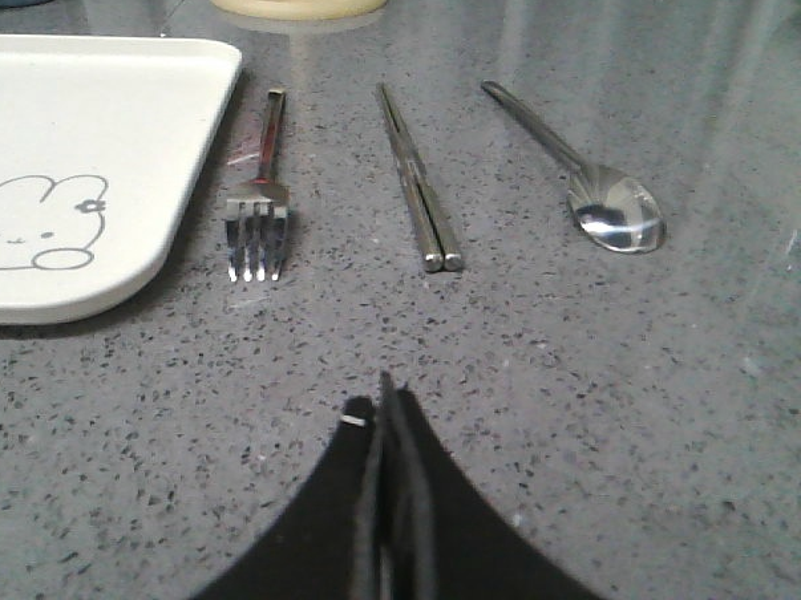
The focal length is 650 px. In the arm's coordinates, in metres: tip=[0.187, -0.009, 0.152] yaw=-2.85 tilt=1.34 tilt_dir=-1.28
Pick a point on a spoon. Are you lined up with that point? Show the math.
Spoon: at (589, 183)
Spot straight below the gripper: (394, 588)
Offset right in the image ≈ 0.090 m
Offset up in the image ≈ 0.179 m
Image right, in the arm's axes = (cos(yaw), sin(yaw)) = (cos(-2.85), sin(-2.85)) = (-0.958, -0.287)
Image up, in the arm's axes = (-sin(yaw), cos(yaw)) = (0.287, -0.958)
Move = offset right · image right + offset up · image up = 0.090 · (-0.958, -0.287) + 0.179 · (0.287, -0.958) = (-0.035, -0.197) m
Goal = tip + move = (0.187, -0.009) + (-0.035, -0.197) = (0.152, -0.206) m
Distance to move = √((-0.035)² + (-0.197)²) = 0.200 m
Lined up (within 0.02 m)? 0.200 ≥ 0.02, so no
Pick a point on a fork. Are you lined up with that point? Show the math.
Fork: at (265, 189)
Spot straight below the gripper: (394, 588)
Offset right in the image ≈ -0.044 m
Offset up in the image ≈ 0.148 m
Image right, in the arm's axes = (cos(yaw), sin(yaw)) = (cos(-2.85), sin(-2.85)) = (-0.958, -0.287)
Image up, in the arm's axes = (-sin(yaw), cos(yaw)) = (0.287, -0.958)
Move = offset right · image right + offset up · image up = -0.044 · (-0.958, -0.287) + 0.148 · (0.287, -0.958) = (0.085, -0.129) m
Goal = tip + move = (0.187, -0.009) + (0.085, -0.129) = (0.272, -0.138) m
Distance to move = √(0.085² + (-0.129)²) = 0.154 m
Lined up (within 0.02 m)? 0.154 ≥ 0.02, so no
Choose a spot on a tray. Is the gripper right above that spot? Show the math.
Tray: at (71, 163)
Spot straight below the gripper: (394, 588)
Offset right in the image ≈ -0.139 m
Offset up in the image ≈ 0.194 m
Image right, in the arm's axes = (cos(yaw), sin(yaw)) = (cos(-2.85), sin(-2.85)) = (-0.958, -0.287)
Image up, in the arm's axes = (-sin(yaw), cos(yaw)) = (0.287, -0.958)
Move = offset right · image right + offset up · image up = -0.139 · (-0.958, -0.287) + 0.194 · (0.287, -0.958) = (0.189, -0.146) m
Goal = tip + move = (0.187, -0.009) + (0.189, -0.146) = (0.376, -0.155) m
Distance to move = √(0.189² + (-0.146)²) = 0.239 m
Lined up (within 0.02 m)? 0.239 ≥ 0.02, so no
